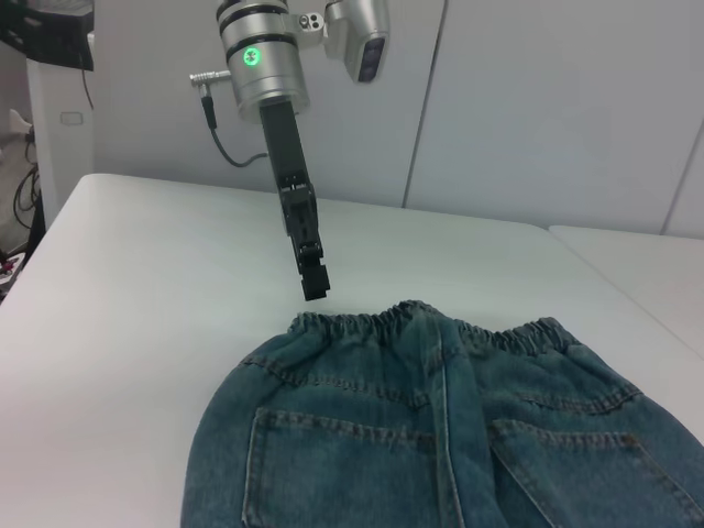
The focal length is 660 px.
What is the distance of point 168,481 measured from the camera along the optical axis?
0.351 meters

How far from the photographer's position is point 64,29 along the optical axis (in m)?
1.170

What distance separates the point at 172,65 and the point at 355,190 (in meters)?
0.272

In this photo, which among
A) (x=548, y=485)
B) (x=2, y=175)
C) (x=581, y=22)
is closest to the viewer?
(x=548, y=485)

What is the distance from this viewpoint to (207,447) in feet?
1.184

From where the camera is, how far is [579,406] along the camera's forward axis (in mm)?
469

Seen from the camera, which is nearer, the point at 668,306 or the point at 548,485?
the point at 548,485

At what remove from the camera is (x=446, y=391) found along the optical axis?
414mm

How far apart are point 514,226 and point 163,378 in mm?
591

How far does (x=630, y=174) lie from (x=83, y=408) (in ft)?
2.580

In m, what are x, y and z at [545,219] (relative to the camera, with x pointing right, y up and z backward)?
(0.263, 0.065, -0.946)

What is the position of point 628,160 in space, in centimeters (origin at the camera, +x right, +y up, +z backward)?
(36.8, 14.4, -91.6)

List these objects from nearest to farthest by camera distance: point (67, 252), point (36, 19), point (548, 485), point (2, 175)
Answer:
point (548, 485), point (67, 252), point (36, 19), point (2, 175)

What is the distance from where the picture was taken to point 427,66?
32.04 inches

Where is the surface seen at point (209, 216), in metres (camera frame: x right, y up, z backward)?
(-0.163, 0.054, -0.728)

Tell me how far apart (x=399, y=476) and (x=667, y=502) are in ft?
0.527

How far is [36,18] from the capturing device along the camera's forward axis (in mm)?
1161

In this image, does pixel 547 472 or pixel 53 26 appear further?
pixel 53 26

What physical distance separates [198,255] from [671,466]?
0.423 metres

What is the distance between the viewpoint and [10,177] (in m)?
1.644

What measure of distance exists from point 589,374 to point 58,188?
3.648ft

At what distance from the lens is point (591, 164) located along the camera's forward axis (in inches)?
35.90

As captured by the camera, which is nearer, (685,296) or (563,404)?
(563,404)
